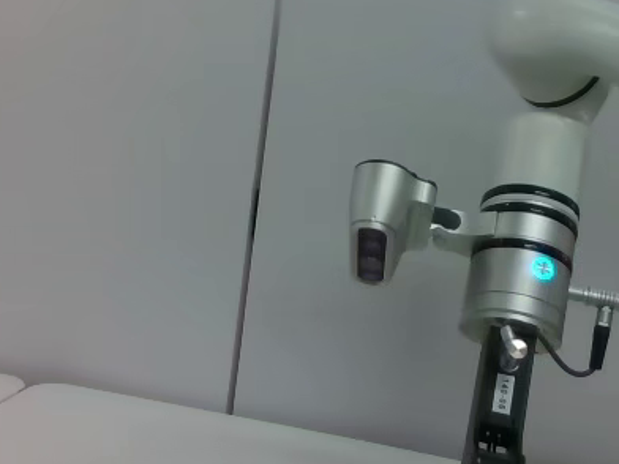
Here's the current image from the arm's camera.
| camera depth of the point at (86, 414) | 800 millimeters. |
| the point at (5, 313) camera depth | 878 millimeters. |
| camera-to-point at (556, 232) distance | 523 millimeters. |
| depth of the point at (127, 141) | 834 millimeters. |
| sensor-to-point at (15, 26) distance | 839 millimeters. |
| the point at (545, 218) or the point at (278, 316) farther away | The point at (278, 316). |
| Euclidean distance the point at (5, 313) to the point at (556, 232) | 548 millimeters. |
